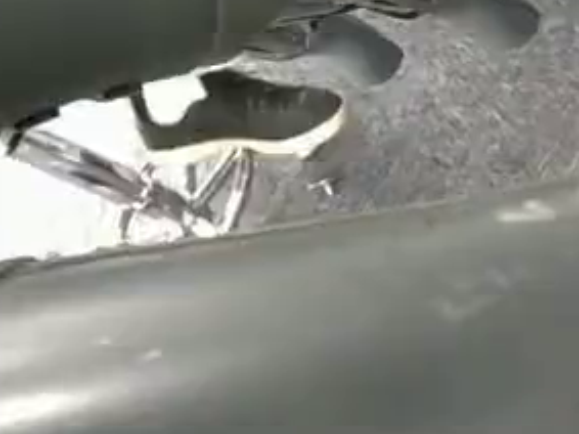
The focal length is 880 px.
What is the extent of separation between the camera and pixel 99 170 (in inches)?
41.95

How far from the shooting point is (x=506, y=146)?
834 millimetres

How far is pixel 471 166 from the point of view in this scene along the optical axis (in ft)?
2.824

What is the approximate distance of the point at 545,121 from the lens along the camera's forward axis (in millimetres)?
808

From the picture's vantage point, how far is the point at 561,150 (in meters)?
0.782

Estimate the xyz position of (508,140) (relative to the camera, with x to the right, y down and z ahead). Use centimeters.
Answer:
(21.2, -7.5, 83.4)

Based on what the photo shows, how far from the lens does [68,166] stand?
1.046m

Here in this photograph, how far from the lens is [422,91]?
95.1cm

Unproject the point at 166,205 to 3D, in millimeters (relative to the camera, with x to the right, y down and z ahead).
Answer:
(-138, -13, 1091)

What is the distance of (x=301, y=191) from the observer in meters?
1.049

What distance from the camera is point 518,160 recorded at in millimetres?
816
